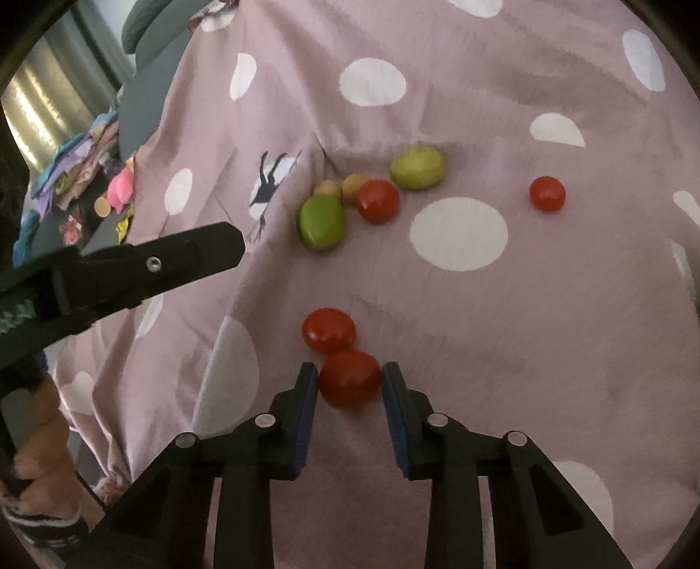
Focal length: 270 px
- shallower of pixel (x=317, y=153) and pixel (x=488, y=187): pixel (x=488, y=187)
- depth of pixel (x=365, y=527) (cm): 9.2
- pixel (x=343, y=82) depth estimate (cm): 20.5
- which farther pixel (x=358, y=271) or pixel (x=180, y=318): pixel (x=180, y=318)
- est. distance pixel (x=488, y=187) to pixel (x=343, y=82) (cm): 17.4
